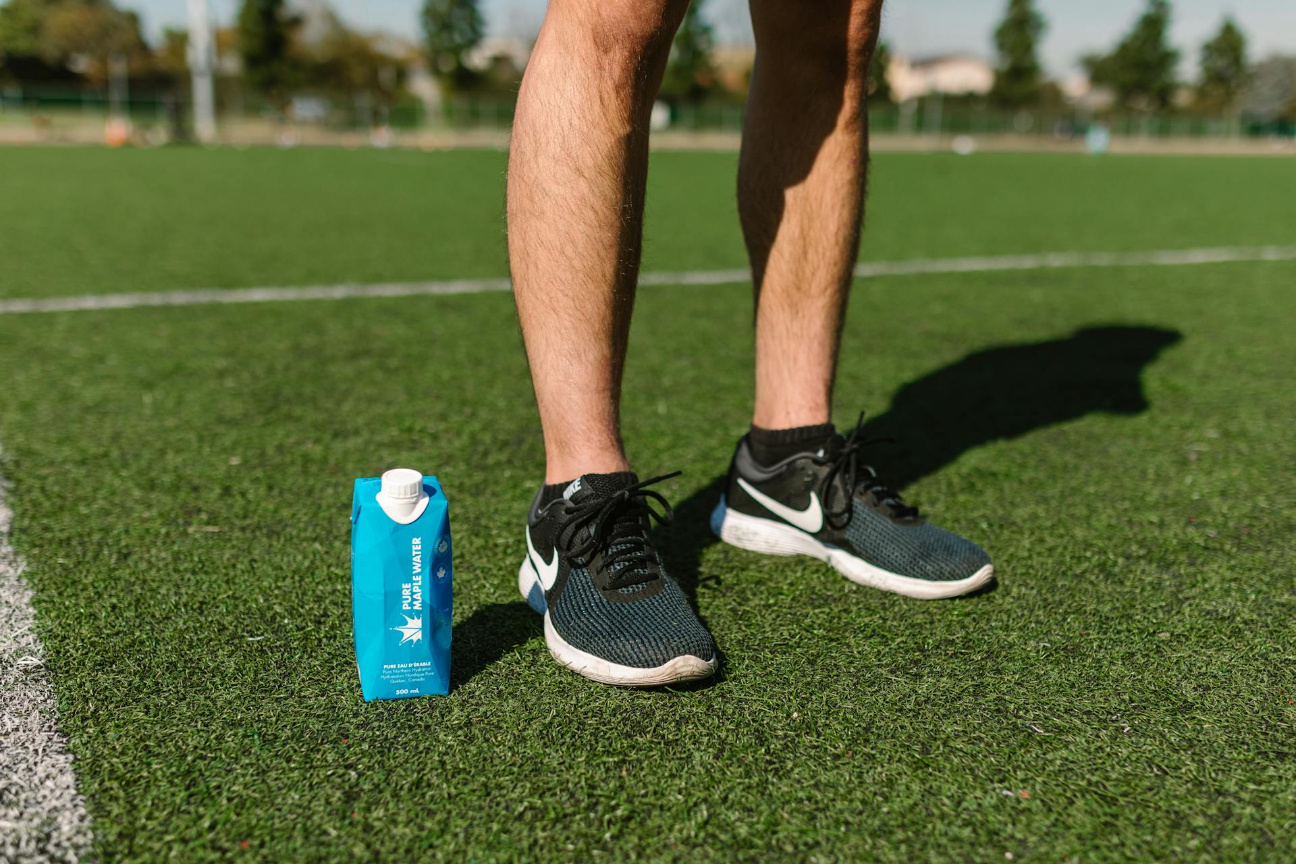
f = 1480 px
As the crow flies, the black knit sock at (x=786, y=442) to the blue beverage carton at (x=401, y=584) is 0.46 meters.
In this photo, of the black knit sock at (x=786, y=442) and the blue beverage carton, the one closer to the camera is the blue beverage carton.
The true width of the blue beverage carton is 0.07 meters.
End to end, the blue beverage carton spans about 0.17 meters.
